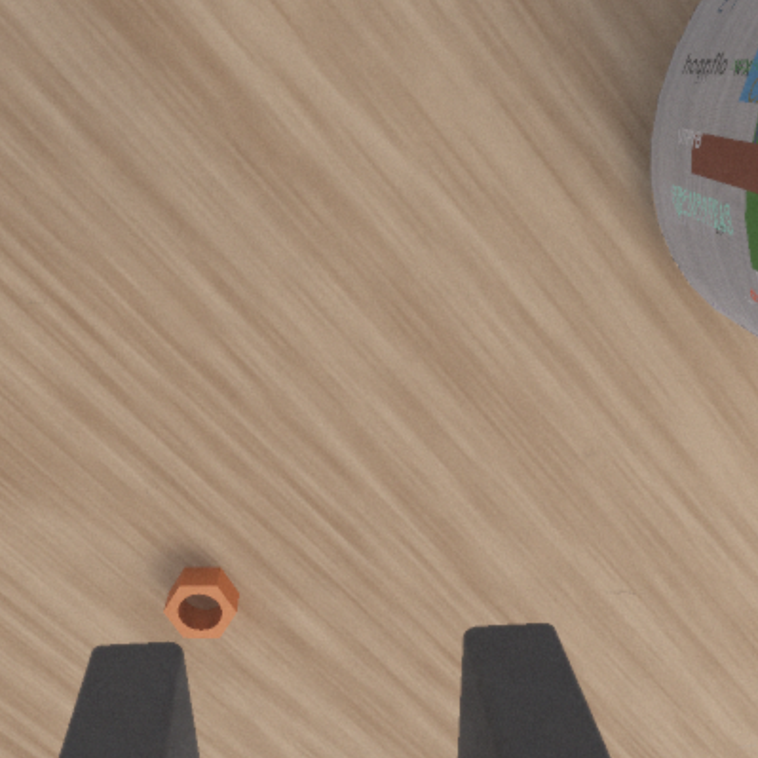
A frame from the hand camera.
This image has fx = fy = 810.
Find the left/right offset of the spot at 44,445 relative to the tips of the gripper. 51 mm to the left
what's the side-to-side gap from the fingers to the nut 24 mm to the left
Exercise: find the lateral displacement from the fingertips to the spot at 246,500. 13 mm to the left
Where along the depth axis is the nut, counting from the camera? 168 mm
